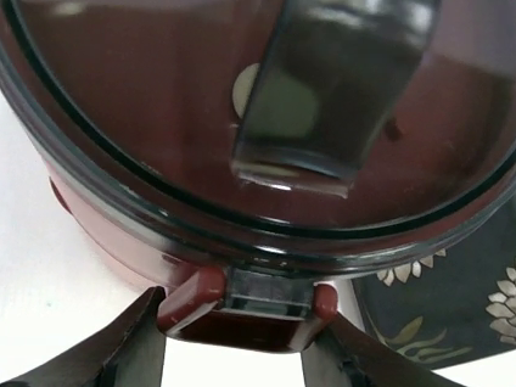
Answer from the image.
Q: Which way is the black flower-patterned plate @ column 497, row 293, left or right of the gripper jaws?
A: right
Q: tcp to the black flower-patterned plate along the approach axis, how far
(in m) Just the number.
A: 0.133
